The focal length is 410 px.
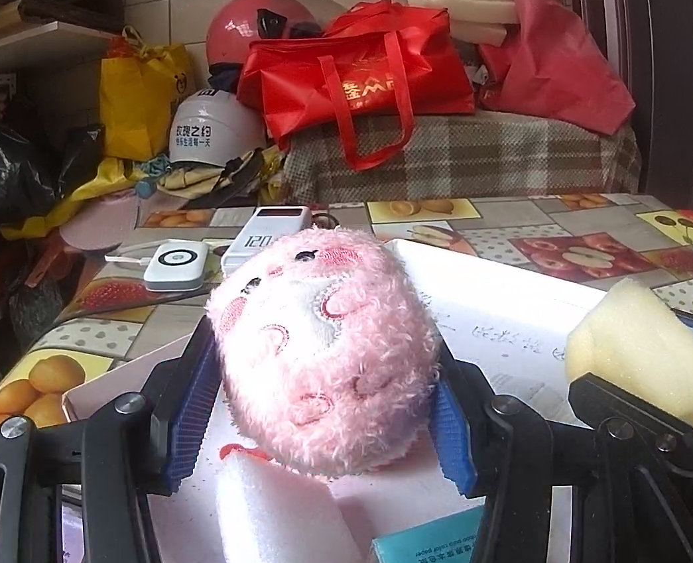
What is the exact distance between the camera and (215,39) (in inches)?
27.00

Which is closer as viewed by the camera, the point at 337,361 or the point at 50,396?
the point at 337,361

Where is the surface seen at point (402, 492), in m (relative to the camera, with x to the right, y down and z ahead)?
(0.028, 0.101, 0.177)

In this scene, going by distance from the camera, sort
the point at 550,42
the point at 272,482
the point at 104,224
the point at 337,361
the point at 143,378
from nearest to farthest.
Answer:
the point at 337,361 → the point at 272,482 → the point at 143,378 → the point at 550,42 → the point at 104,224

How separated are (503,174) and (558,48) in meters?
0.28

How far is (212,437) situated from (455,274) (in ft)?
0.76

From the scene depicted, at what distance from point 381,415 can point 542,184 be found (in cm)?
73.8

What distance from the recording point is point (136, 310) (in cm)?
32.1

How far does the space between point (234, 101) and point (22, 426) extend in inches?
30.65

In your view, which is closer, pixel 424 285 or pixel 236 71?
pixel 424 285

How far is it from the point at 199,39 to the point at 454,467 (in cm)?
106.5

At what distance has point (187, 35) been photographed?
83.2 cm

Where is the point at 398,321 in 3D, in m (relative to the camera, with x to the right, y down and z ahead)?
(0.012, 0.009, 0.093)

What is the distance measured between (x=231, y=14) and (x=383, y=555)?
2.826ft

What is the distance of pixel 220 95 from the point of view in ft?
2.36

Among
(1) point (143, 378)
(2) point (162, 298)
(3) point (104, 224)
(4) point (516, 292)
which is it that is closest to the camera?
(1) point (143, 378)

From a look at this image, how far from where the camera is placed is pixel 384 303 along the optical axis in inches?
3.74

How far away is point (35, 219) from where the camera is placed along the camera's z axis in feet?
2.38

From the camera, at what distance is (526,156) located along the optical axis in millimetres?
675

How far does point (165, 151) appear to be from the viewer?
75.7cm

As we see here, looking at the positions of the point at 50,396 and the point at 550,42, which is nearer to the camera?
the point at 50,396

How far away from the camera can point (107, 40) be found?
630 millimetres

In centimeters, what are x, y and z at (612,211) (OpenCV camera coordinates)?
(41.6, -9.4, 53.3)
